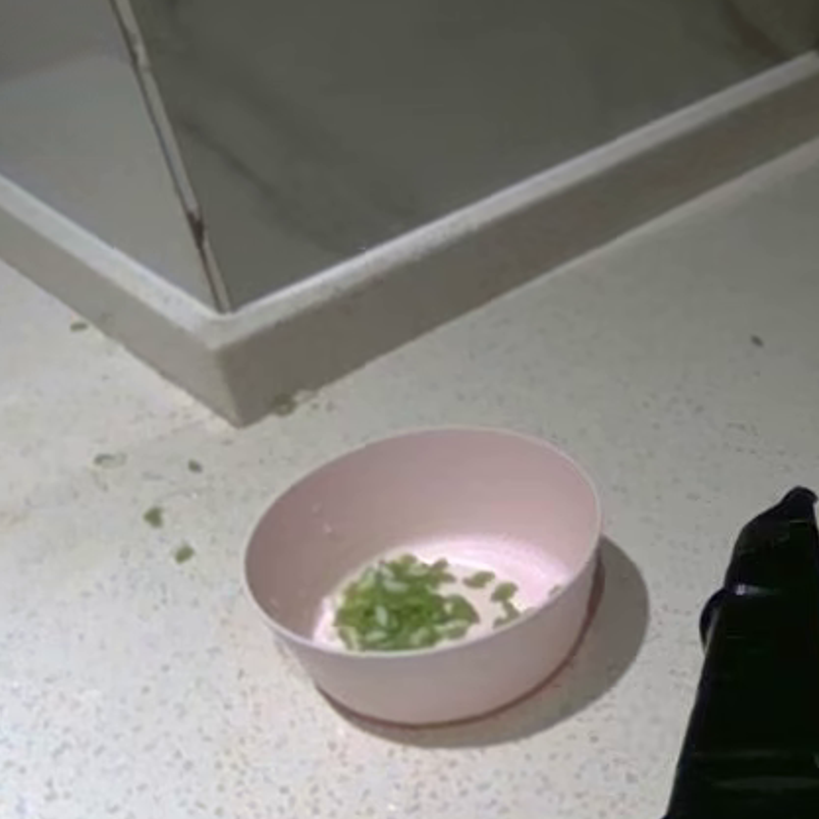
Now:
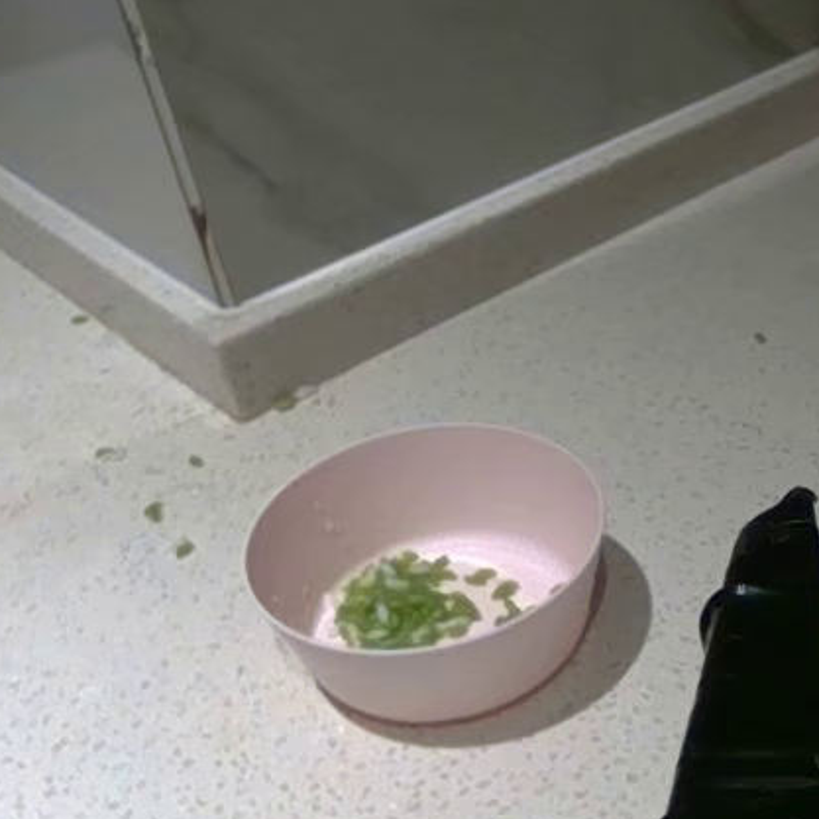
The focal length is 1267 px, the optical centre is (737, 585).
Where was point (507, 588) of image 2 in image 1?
[506, 590]
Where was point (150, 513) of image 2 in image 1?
[149, 518]
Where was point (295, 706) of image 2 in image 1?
[295, 708]
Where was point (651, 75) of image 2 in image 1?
[646, 79]
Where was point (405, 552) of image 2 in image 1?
[403, 555]
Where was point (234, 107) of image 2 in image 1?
[231, 113]
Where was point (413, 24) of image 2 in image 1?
[408, 30]
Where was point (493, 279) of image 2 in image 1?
[490, 284]
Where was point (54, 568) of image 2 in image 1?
[54, 573]
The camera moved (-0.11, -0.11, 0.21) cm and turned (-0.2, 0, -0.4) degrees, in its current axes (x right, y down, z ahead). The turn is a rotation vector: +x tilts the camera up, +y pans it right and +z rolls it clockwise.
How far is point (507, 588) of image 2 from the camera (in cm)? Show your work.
Match in image 1: (506, 590)
Lens distortion: small
Without the rotation = (506, 590) rotated by (0.2, 0, 0.4) degrees = (506, 584)
Disparity in y = 584 - 588 = -4 px, too small to triangulate
Depth ≈ 45.5 cm
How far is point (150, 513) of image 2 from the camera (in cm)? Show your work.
Match in image 1: (149, 518)
Lens distortion: small
Without the rotation = (149, 518) rotated by (0.2, 0, 0.4) degrees = (149, 509)
Disparity in y = 509 - 513 = -4 px, too small to triangulate
Depth ≈ 49.9 cm
